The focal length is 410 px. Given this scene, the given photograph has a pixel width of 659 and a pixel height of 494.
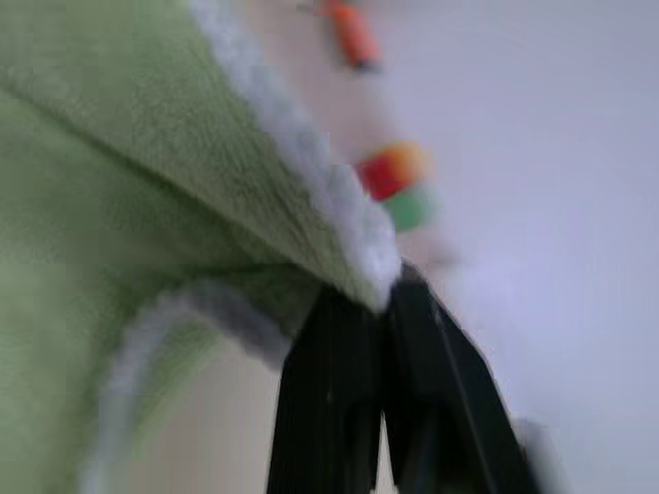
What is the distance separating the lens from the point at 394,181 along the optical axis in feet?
1.341

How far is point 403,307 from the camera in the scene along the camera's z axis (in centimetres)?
6.7

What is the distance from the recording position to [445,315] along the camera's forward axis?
0.225 feet

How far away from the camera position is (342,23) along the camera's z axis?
500 millimetres

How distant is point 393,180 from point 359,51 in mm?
209

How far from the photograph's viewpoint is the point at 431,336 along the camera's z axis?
0.065 m

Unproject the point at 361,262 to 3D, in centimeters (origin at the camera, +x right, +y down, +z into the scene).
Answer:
(0.6, 0.3, 6.9)

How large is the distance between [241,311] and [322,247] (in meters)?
0.025

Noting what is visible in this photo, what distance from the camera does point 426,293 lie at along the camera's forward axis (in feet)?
0.227

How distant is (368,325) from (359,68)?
512 mm

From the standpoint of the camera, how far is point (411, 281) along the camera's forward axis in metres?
0.070

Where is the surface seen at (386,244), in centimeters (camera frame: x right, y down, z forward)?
(1.0, 0.0, 7.0)

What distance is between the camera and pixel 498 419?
0.060 metres

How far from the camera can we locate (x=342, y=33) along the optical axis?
502 millimetres

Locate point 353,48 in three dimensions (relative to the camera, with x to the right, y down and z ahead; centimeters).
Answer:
(3.4, -24.6, 51.1)
